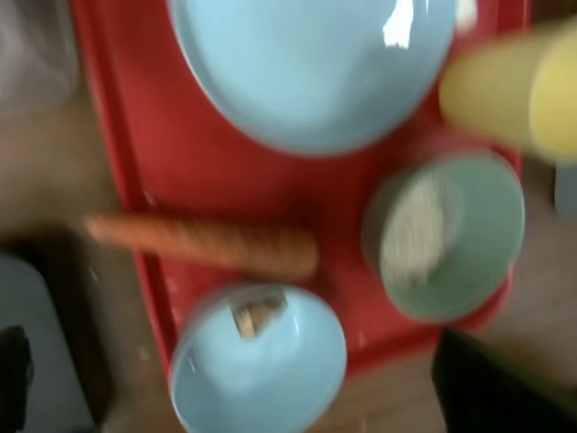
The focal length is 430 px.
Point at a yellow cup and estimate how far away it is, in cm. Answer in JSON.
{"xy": [535, 91], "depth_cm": 23.1}
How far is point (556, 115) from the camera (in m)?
0.25
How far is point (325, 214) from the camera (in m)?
0.31
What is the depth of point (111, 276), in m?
0.28
